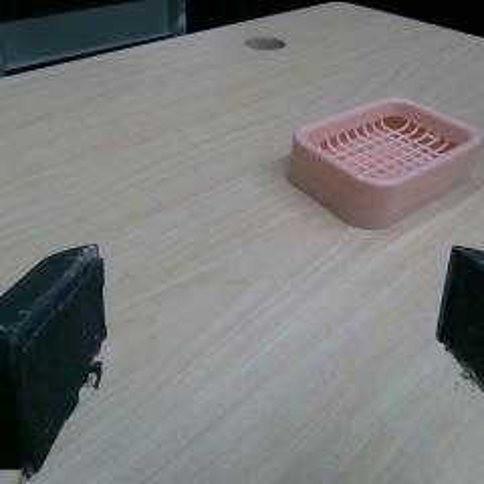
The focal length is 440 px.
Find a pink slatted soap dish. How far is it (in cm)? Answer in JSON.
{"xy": [384, 156], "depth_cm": 30.8}
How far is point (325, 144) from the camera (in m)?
0.307
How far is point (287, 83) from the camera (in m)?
0.436
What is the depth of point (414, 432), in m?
0.177
